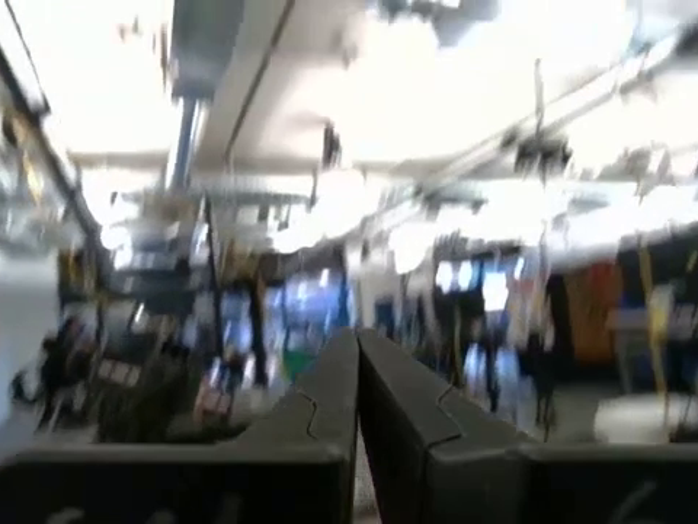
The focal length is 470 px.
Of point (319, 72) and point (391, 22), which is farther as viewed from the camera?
point (319, 72)

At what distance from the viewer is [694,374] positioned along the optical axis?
2.698 m

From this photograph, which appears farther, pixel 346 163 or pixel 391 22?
pixel 346 163

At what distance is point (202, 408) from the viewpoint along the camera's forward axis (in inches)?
24.25

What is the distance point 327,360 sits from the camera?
3.35 inches

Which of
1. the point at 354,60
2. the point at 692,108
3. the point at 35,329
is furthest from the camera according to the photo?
the point at 35,329

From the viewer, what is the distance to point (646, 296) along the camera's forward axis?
112.70 inches

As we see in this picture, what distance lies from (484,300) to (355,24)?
3252mm

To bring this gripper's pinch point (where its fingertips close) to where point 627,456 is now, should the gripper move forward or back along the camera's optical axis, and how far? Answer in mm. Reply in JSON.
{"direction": "back", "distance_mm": 73}

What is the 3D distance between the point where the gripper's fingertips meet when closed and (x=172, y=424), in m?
0.559

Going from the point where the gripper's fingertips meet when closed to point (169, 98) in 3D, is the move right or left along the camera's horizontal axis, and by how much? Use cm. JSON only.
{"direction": "left", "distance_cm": 130.1}

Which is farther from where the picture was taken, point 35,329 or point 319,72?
point 35,329

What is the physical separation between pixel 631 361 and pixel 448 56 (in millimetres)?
3711

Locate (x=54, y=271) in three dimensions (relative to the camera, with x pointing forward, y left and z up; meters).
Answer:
(4.590, 3.025, -0.097)

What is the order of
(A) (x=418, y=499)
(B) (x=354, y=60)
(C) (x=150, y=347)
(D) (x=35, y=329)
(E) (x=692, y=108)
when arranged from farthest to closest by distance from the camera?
1. (D) (x=35, y=329)
2. (E) (x=692, y=108)
3. (B) (x=354, y=60)
4. (C) (x=150, y=347)
5. (A) (x=418, y=499)

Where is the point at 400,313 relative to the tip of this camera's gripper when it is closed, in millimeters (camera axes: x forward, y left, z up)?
(5182, -560, -557)

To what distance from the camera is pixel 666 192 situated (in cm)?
438.3

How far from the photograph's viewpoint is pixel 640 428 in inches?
87.65

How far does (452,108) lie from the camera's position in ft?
12.862

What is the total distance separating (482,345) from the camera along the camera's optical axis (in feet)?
16.798

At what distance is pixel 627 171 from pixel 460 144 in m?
1.559

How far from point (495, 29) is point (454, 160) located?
5.356 feet

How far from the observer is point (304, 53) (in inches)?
127.13

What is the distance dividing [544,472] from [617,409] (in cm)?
285.5

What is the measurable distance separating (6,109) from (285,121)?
208.2cm

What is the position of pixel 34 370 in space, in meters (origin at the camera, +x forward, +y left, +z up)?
(4.235, 3.005, -1.035)

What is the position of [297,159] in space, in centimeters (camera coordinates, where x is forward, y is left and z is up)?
(456.6, 51.1, 99.7)
